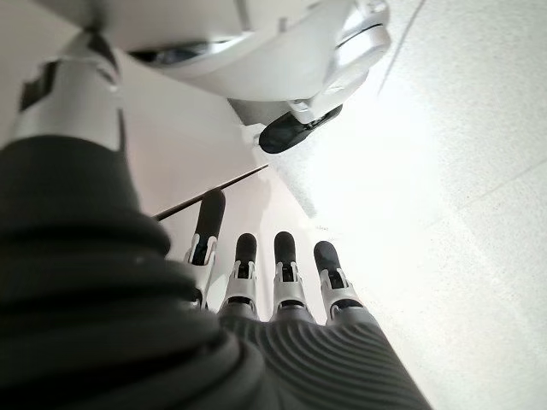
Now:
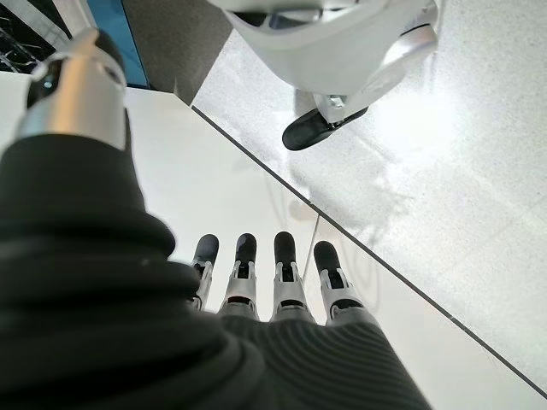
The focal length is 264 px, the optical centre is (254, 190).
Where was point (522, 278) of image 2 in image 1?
[416, 280]
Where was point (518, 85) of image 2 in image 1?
[458, 105]
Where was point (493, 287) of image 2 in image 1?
[390, 284]
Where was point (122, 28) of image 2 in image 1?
out of view
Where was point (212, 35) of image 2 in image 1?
out of view
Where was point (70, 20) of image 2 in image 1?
out of view
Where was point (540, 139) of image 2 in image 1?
[462, 158]
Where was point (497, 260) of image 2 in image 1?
[399, 259]
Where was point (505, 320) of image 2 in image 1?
[392, 317]
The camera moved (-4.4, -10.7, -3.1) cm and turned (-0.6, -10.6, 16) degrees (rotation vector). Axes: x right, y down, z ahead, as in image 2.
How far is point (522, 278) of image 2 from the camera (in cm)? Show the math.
Same point in image 1: (416, 280)
Lens distortion: too large to triangulate
Depth by eye: about 56.1 cm
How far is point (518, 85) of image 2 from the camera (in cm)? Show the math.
Same point in image 1: (458, 105)
Lens distortion: too large to triangulate
Depth by eye: about 50.3 cm
